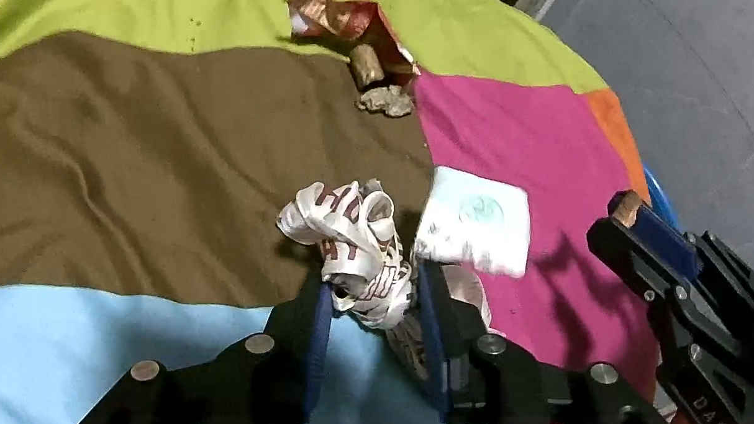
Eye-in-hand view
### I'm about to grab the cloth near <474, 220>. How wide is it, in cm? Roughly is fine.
Roughly 3cm

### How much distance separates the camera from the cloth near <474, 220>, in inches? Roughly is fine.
Roughly 4in

